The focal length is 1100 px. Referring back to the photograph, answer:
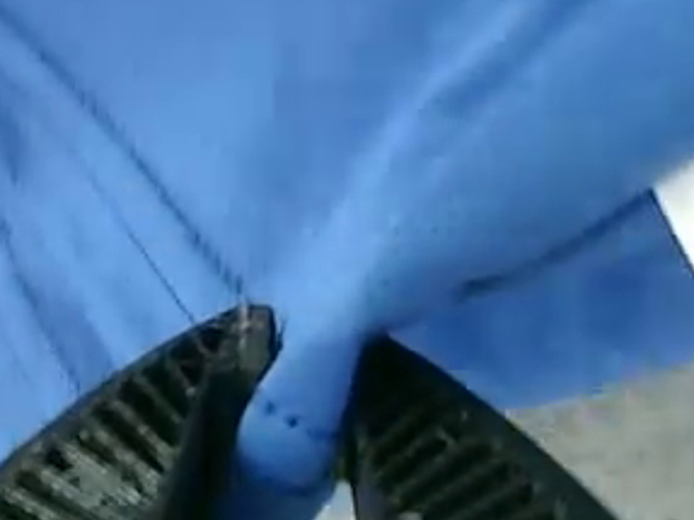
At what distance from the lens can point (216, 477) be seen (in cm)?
11.7

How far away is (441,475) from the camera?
0.101 metres

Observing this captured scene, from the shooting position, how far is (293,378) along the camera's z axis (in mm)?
118

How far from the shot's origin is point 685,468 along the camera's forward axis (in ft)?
0.581

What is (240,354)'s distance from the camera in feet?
0.395

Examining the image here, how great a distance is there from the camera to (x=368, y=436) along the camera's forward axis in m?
0.110

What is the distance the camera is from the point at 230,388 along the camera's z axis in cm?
11.8

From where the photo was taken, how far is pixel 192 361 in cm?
12.0
